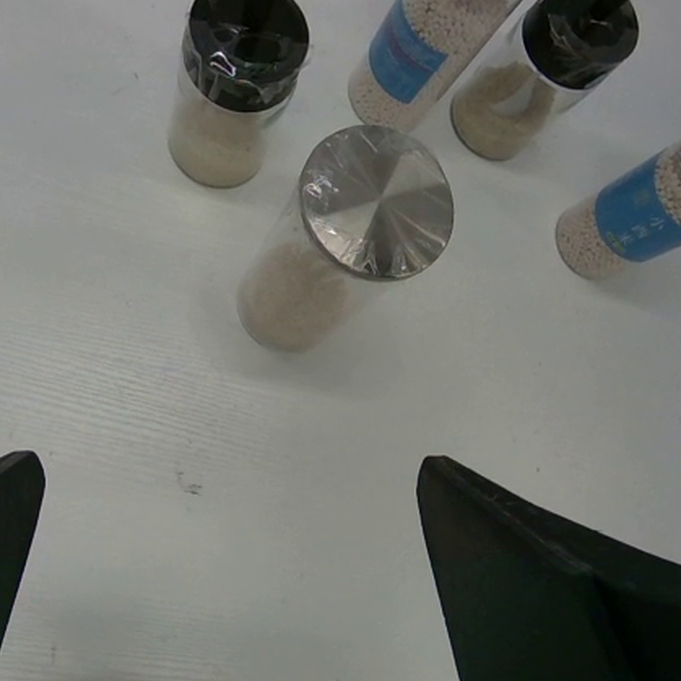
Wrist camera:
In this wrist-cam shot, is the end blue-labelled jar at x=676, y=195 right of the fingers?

yes

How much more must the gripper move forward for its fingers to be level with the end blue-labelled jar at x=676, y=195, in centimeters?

23.8 centimeters

